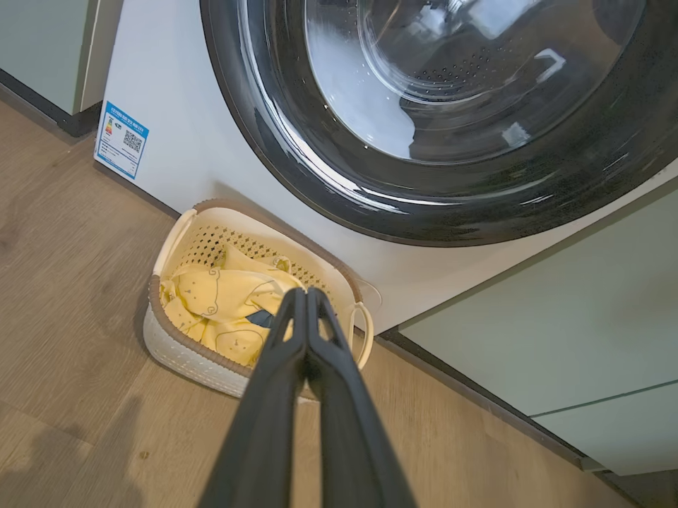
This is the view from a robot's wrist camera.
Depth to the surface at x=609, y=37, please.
32.6 cm

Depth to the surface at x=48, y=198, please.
48.4 cm

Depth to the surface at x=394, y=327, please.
69.0 cm

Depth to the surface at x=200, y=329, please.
47.3 cm

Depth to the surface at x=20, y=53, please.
41.8 cm

